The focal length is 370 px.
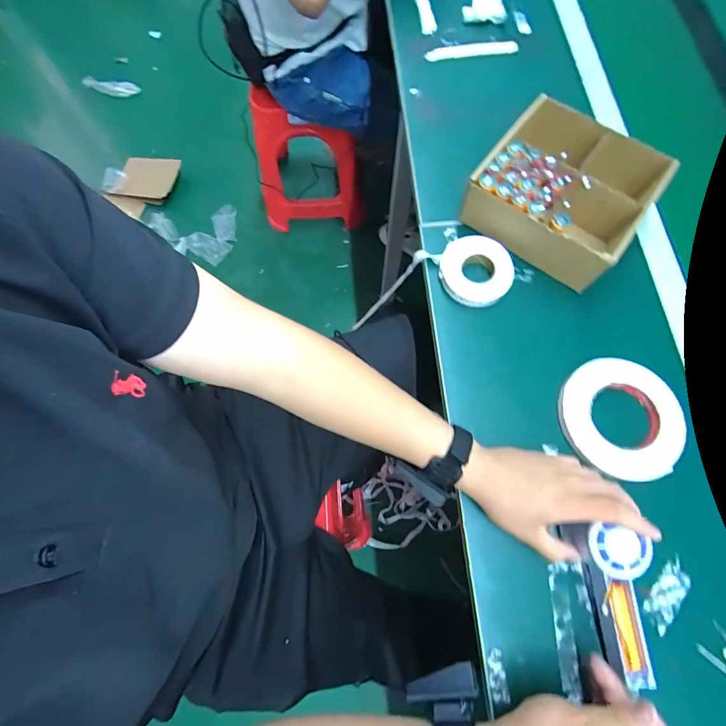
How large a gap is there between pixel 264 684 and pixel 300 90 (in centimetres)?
111.5

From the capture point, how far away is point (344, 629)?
0.498 meters

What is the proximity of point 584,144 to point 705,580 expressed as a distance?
513 mm

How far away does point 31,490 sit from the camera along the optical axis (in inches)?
7.18

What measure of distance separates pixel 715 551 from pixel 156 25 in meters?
2.468

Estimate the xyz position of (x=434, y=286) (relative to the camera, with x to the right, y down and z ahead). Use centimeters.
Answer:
(9.6, -10.3, 49.2)

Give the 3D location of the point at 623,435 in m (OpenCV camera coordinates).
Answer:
(0.290, 0.080, 0.408)

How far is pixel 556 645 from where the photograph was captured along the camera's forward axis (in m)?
0.363

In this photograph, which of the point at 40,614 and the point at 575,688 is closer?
the point at 40,614

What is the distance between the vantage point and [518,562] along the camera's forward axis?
15.27 inches

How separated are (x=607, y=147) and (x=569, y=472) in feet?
1.330

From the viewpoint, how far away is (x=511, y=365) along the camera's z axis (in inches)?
18.06

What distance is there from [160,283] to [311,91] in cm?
84.1

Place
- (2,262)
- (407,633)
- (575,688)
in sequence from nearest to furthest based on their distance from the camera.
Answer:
(2,262) < (575,688) < (407,633)

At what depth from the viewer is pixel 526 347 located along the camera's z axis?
1.509 feet

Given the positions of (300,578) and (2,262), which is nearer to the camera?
(2,262)

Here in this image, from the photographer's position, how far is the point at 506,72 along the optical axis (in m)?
0.584

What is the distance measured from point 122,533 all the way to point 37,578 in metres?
0.060

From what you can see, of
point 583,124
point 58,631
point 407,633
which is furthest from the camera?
point 407,633

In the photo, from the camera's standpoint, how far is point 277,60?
85.0 cm

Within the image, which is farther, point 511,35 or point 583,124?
point 511,35

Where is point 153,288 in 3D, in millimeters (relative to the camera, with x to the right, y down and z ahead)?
(-144, -52, 253)

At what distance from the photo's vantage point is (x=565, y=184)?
43.9cm
